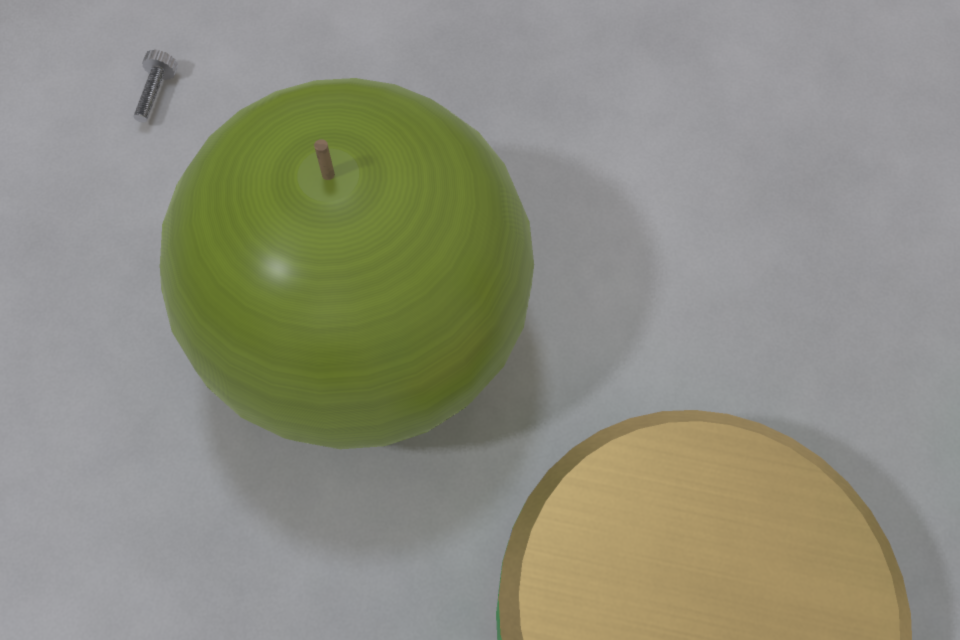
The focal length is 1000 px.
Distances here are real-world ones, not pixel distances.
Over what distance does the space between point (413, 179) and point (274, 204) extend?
0.090ft

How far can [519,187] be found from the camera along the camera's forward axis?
0.284 m

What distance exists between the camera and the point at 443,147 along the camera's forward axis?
0.205m

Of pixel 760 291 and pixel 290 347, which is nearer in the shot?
pixel 290 347

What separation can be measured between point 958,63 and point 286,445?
0.745 ft

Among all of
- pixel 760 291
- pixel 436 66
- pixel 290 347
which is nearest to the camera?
pixel 290 347

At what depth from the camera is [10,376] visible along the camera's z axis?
26.0 cm

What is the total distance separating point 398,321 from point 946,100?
196mm

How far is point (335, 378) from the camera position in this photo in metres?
0.197

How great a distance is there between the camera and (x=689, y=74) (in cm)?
30.0

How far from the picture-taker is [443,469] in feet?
0.822

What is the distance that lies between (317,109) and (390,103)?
0.015 meters

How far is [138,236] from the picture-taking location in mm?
277

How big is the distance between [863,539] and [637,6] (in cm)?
17.8

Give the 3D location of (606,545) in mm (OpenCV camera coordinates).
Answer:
(26, 47, 208)

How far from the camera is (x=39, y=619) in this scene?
0.236 metres

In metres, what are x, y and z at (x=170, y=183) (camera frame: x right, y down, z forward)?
(-0.088, -0.039, 0.284)

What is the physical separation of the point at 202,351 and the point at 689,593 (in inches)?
4.36

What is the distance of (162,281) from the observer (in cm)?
21.4

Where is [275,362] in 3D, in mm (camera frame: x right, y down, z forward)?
(-40, 8, 196)

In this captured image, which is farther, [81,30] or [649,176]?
[81,30]

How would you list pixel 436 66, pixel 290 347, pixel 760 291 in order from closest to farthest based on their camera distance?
pixel 290 347 → pixel 760 291 → pixel 436 66
